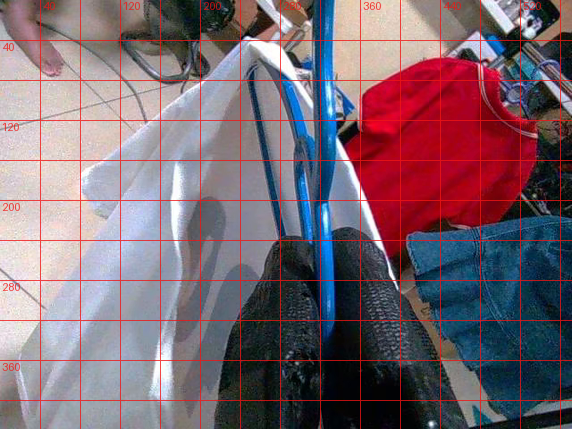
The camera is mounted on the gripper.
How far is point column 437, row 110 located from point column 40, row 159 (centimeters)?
approx. 94 cm

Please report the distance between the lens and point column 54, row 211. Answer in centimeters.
approx. 82 cm

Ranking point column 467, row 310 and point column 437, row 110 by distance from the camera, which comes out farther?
point column 437, row 110

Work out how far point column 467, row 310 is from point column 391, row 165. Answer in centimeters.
approx. 37 cm

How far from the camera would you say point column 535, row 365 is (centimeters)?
approx. 68 cm

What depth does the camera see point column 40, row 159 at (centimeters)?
approx. 86 cm

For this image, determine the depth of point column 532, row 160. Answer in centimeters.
approx. 82 cm

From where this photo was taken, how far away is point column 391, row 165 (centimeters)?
approx. 89 cm

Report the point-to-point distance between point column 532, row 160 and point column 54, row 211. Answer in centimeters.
approx. 110 cm

